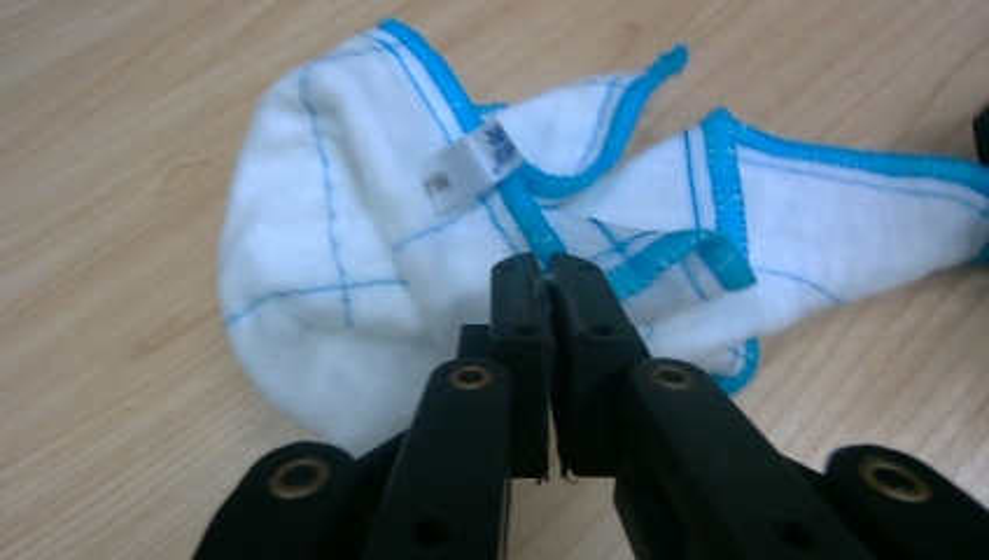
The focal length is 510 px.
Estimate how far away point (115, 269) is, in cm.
17.2
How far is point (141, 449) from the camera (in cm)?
14.2
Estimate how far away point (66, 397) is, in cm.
15.2
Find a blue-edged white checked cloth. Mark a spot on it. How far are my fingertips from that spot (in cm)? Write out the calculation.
Where the fingertips would meet: pixel (537, 314), depth ≈ 11.4 cm
Blue-edged white checked cloth: pixel (747, 227), depth ≈ 13.6 cm
Ahead = object depth - fingertip depth = 13.6 - 11.4 = 2.2 cm
Right of the fingertips ≈ 5.9 cm
Down from the fingertips ≈ -2.2 cm
Distance = sqrt(ahead^2 + right^2 + down^2) = sqrt(2.2^2 + 5.9^2 + (-2.2)^2) = 6.7 cm
